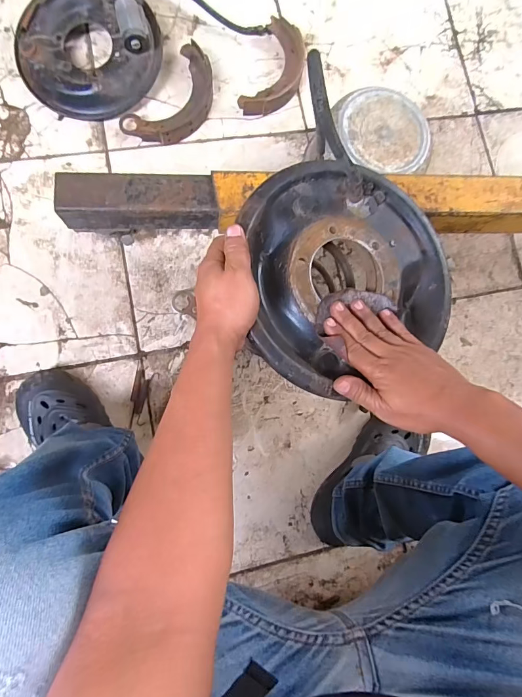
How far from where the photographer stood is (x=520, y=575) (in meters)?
0.321

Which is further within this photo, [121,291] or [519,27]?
[519,27]

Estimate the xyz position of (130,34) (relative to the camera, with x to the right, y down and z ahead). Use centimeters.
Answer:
(-23.1, -55.6, 67.0)

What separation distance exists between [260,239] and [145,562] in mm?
315

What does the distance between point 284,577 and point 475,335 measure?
59.1cm

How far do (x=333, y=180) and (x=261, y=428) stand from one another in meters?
0.434

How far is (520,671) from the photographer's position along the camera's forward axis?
0.997 ft

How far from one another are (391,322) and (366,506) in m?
0.299

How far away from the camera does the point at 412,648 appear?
32.3cm

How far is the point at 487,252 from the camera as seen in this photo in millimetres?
802

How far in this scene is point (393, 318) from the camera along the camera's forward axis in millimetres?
422

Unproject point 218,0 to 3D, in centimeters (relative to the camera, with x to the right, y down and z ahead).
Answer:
(-8.9, -72.0, 78.3)

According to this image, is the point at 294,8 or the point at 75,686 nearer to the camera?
the point at 75,686

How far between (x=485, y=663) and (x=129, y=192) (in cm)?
66.2

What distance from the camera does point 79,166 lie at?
28.26 inches

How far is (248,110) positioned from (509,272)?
63.9 cm

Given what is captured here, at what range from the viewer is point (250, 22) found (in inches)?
30.54

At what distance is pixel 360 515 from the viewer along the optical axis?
563mm

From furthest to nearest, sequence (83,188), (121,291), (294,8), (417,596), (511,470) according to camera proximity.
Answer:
(294,8), (121,291), (83,188), (417,596), (511,470)

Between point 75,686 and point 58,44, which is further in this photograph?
point 58,44

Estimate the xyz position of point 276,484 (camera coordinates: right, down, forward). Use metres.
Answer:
(0.028, 0.244, 0.679)

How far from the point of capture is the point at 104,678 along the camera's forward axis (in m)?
0.194

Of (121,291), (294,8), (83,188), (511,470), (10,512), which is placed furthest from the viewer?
(294,8)
